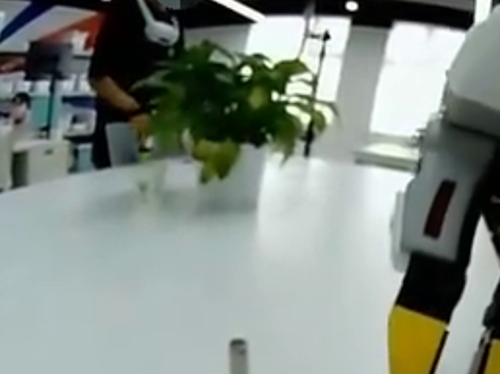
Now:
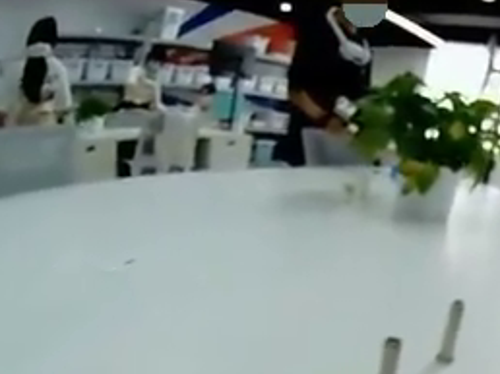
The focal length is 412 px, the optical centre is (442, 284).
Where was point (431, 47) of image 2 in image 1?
[251, 23]
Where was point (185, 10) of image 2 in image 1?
[6, 12]
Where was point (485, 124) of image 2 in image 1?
[291, 88]
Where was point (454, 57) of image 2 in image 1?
[273, 29]
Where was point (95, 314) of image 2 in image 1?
out of view
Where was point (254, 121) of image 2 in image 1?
[75, 124]
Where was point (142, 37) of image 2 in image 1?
out of view
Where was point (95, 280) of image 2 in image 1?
out of view
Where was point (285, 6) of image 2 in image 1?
out of view
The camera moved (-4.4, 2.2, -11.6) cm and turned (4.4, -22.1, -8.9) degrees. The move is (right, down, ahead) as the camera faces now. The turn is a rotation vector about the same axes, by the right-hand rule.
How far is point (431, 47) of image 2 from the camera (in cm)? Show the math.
In image 1: (251, 23)
Lens distortion: too large to triangulate
Estimated depth ≈ 488.1 cm
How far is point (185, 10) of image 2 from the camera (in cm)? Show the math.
In image 1: (6, 12)
Lens distortion: too large to triangulate
Estimated depth ≈ 338.7 cm
